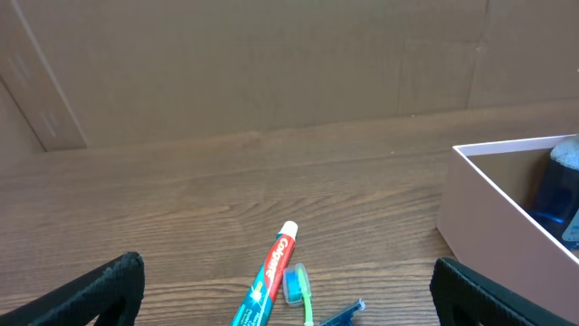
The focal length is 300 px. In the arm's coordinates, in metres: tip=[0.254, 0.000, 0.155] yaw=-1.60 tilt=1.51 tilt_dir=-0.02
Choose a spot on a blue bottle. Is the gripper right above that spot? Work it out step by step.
Blue bottle: at (556, 194)
Spot straight below the gripper: below the picture
Gap right in the picture ≈ 0.236 m
Gap up in the picture ≈ 0.152 m
Picture right, in the arm's axes = (cos(yaw), sin(yaw)) = (cos(-1.60), sin(-1.60)) = (-0.029, -1.000)
Picture up, in the arm's axes = (-sin(yaw), cos(yaw)) = (1.000, -0.029)
Move = gap right × picture right + gap up × picture up = 0.236 × (-0.029, -1.000) + 0.152 × (1.000, -0.029) = (0.145, -0.240) m
New position = tip + move = (0.254, 0.000) + (0.145, -0.240) = (0.399, -0.240) m
Length of the move = √(0.145² + (-0.240)²) = 0.280 m
Lined up (within 0.02 m)? 0.280 ≥ 0.02, so no
